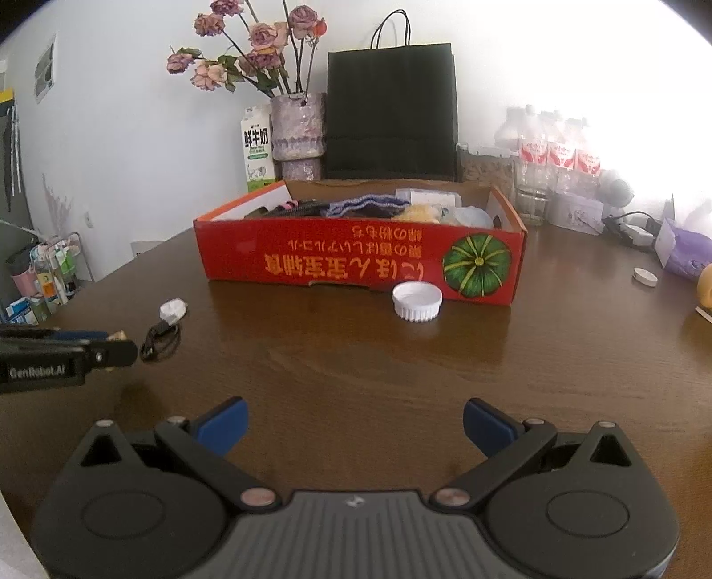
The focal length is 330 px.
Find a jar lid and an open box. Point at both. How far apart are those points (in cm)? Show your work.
Jar lid: at (417, 302), depth ≈ 26.0 cm
Open box: at (356, 263), depth ≈ 29.1 cm
Offset in the image plane ≈ 6.1 cm
Depth offset = 29.1 − 26.0 = 3.1 cm
Distance = √(offset in the image plane² + depth offset²) = √(6.1² + 3.1²) = 6.8 cm
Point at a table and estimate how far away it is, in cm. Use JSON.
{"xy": [356, 365], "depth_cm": 22.2}
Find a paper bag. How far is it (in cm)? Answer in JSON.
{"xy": [392, 112], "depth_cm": 52.5}
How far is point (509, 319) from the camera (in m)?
0.261
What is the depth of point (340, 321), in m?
0.270
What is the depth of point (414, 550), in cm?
4.2
